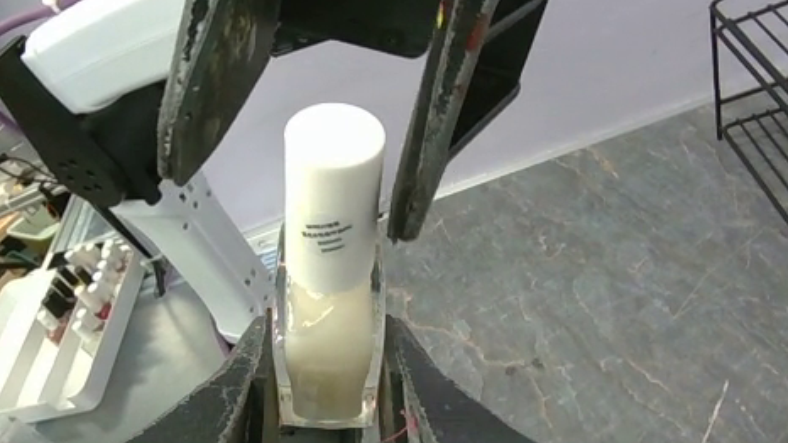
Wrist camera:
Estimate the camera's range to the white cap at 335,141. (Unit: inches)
Roughly 3.8 in.
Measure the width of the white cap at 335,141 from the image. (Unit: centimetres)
Roughly 1.4 cm.
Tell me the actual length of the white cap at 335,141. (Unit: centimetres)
Roughly 3.1 cm.
